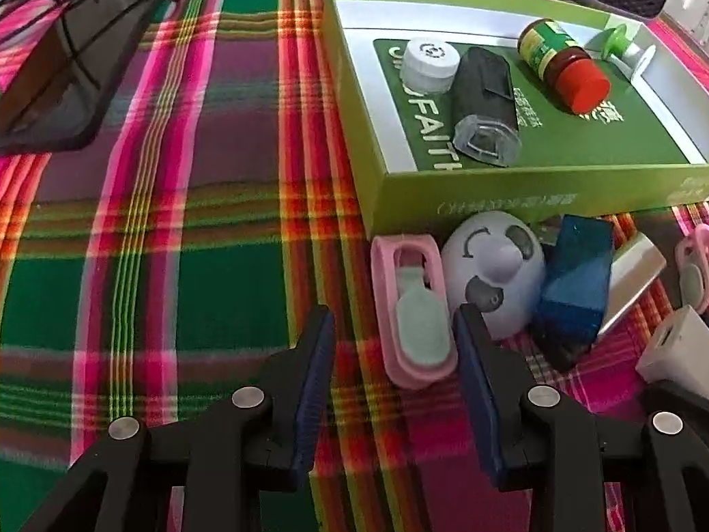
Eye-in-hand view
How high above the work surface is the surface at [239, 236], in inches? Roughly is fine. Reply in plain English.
It's 0 inches up.
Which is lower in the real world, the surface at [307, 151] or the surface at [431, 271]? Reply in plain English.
It's the surface at [307, 151].
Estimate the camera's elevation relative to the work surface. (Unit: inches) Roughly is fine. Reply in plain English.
It's 5 inches up.
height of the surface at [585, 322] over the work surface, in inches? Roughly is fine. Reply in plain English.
Its height is 1 inch.
